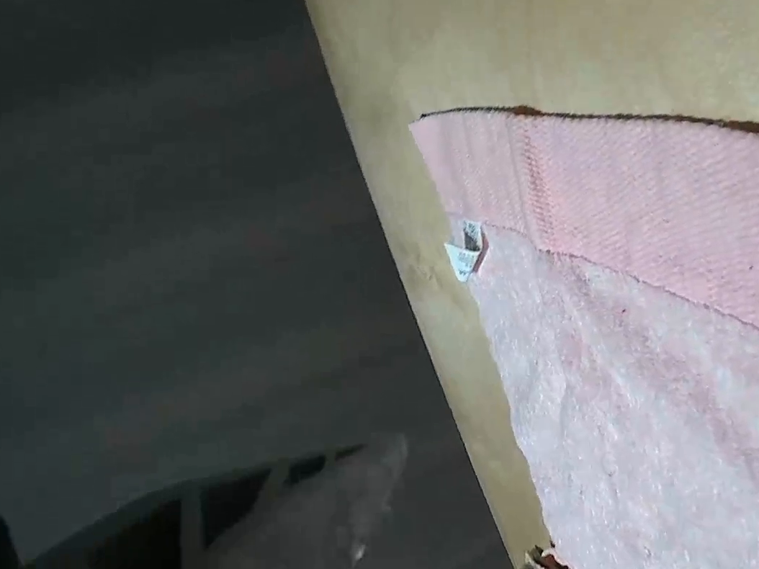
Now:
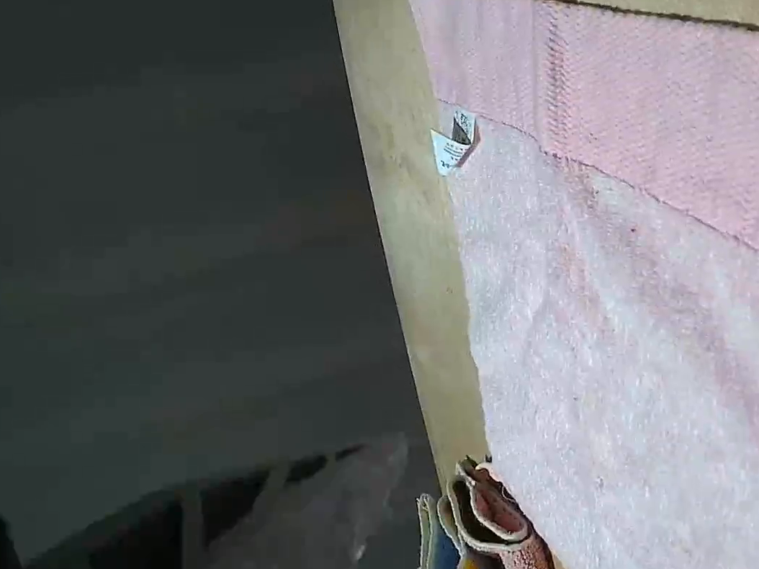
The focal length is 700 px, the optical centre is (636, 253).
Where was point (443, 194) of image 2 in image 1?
[468, 299]
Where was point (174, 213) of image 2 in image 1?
[234, 348]
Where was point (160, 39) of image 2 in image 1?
[200, 188]
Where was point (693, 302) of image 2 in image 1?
[684, 369]
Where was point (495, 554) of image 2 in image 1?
out of view
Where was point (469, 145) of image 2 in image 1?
[480, 251]
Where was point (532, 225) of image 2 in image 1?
[543, 316]
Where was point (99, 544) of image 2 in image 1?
on the gripper
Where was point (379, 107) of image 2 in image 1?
[403, 224]
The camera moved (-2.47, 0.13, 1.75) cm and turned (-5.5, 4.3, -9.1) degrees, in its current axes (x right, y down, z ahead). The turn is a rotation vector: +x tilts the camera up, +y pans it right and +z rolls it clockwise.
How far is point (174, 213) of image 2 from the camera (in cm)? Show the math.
Match in image 1: (234, 348)
Lens distortion: too large to triangulate
Depth ≈ 98.3 cm
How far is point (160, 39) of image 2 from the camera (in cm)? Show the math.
Match in image 1: (200, 188)
Lens distortion: too large to triangulate
Depth ≈ 89.2 cm
